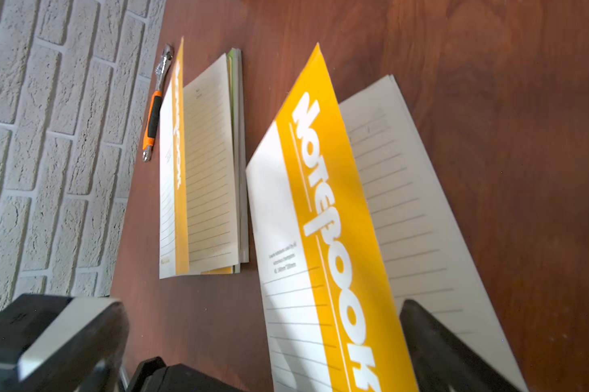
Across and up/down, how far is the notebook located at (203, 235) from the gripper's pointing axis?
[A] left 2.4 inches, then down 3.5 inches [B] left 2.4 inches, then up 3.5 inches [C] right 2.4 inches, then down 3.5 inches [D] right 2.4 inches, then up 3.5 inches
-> [A]
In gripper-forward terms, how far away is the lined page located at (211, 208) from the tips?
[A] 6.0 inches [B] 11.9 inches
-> [A]
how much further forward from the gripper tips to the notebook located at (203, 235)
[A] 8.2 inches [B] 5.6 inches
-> [B]
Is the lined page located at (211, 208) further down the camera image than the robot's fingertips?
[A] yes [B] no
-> [B]
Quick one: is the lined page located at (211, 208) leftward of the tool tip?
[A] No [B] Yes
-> [B]
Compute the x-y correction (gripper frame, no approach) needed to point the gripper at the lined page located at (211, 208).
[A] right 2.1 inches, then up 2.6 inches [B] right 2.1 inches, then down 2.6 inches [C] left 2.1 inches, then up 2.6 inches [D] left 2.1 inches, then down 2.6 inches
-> [D]
